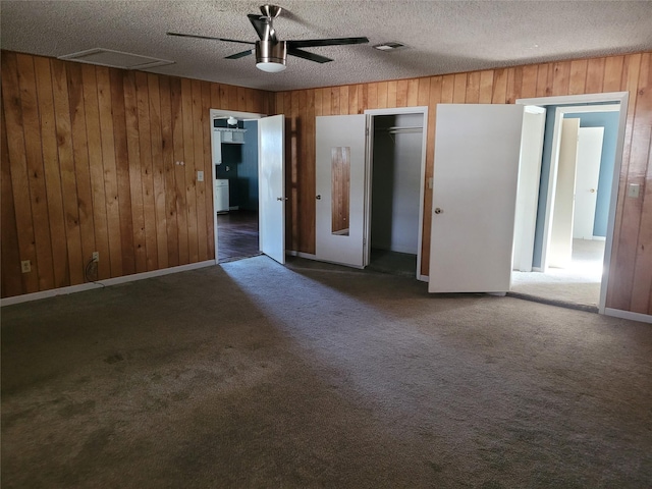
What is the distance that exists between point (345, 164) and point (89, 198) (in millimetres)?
3093

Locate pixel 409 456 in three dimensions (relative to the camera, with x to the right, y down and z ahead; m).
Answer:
(0.40, 1.02, 2.19)

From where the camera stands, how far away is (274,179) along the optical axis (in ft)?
20.2

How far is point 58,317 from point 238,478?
2.81 metres

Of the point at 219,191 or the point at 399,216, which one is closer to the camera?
the point at 399,216

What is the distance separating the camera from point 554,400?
2.71 m

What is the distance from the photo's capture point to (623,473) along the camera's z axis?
6.86 feet

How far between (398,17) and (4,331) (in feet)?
12.6

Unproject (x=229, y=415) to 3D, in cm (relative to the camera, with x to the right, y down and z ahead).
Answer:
(-53, 95, 253)

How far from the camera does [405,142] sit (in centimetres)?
666

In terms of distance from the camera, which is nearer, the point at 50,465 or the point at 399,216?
the point at 50,465

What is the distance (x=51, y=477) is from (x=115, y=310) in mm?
2330

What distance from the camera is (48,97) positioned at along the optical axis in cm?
429

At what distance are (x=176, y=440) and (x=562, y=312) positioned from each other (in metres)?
3.61

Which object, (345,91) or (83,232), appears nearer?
(83,232)

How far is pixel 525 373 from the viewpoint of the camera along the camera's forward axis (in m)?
3.04

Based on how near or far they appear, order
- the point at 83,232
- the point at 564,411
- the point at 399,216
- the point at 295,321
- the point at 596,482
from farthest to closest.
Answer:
the point at 399,216 > the point at 83,232 > the point at 295,321 > the point at 564,411 > the point at 596,482

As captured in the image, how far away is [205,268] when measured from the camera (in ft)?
19.1

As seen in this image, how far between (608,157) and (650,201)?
166 inches

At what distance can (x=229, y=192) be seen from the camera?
459 inches

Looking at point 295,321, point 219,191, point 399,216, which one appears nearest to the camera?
point 295,321

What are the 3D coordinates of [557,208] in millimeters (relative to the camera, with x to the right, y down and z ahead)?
(3121, -487, 6121)

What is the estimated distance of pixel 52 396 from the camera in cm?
271
